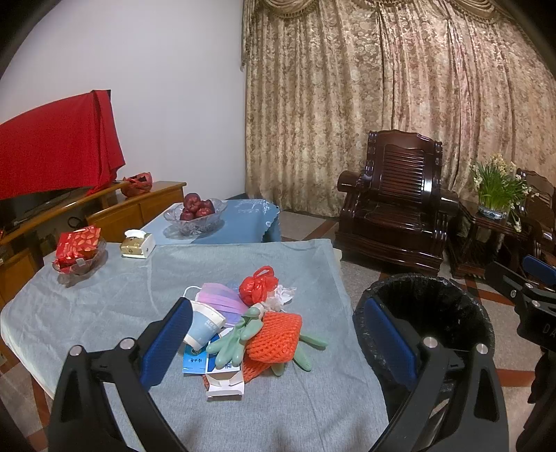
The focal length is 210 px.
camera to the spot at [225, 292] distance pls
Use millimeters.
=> 399 mm.
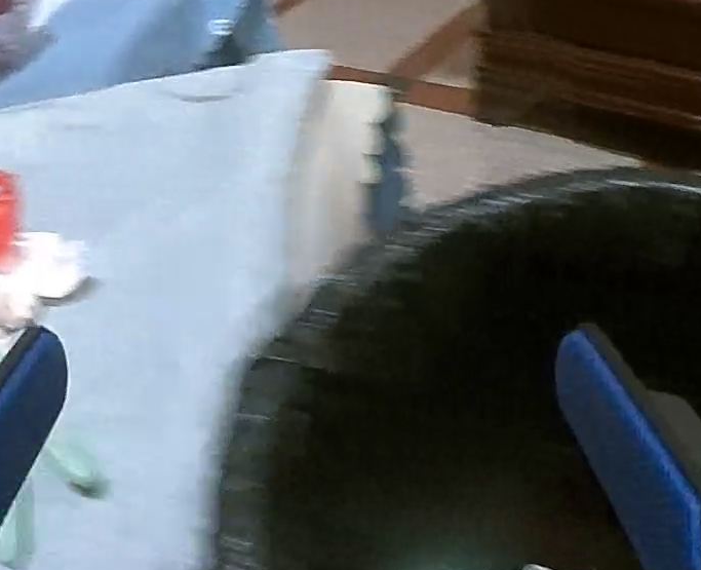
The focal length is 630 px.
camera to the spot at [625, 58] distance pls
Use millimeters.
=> 1040 mm.
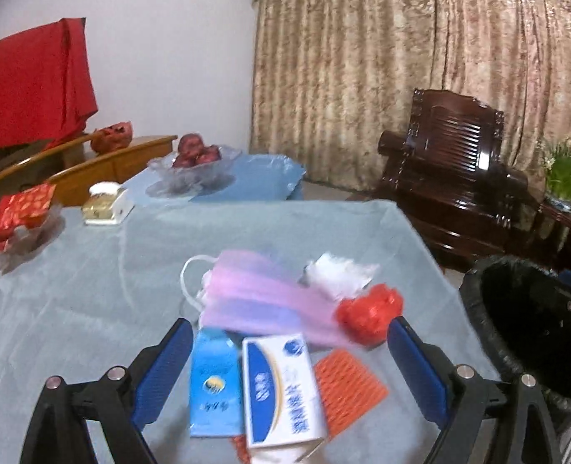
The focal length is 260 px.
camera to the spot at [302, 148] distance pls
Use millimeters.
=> 2274 mm.
